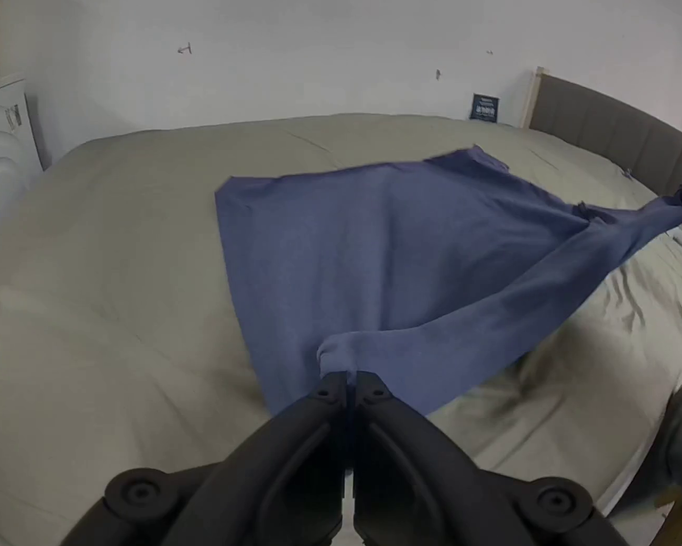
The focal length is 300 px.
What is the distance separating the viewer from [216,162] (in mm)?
550

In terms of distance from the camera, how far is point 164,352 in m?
0.236

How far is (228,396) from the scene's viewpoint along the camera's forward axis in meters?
0.215

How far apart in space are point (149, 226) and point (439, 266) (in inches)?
15.52

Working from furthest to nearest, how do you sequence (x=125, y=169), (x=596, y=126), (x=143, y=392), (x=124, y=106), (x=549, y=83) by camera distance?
(x=549, y=83) > (x=596, y=126) > (x=124, y=106) > (x=125, y=169) > (x=143, y=392)

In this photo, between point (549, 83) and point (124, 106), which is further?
point (549, 83)

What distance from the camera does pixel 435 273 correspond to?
0.985 feet

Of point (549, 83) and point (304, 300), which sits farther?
point (549, 83)

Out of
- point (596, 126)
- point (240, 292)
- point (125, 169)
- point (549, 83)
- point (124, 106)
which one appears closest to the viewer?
point (240, 292)

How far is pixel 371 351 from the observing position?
18.3 centimetres

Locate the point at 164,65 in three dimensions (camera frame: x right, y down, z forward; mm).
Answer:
(-599, -671, 712)

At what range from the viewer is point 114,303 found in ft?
0.876

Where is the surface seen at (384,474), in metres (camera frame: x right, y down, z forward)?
(0.012, 0.058, 0.072)

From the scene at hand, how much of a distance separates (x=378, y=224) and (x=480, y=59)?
1226mm

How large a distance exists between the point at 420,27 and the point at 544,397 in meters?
1.244

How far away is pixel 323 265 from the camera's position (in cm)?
31.4

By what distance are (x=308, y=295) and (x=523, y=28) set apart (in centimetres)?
161.2

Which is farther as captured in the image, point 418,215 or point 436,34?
point 436,34

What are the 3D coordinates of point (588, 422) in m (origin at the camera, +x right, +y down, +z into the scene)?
(0.226, 0.146, 0.190)

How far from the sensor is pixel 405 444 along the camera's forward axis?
0.069 metres

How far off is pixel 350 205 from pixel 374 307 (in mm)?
179

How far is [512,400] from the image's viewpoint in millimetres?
218

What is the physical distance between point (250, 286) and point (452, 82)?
1263mm
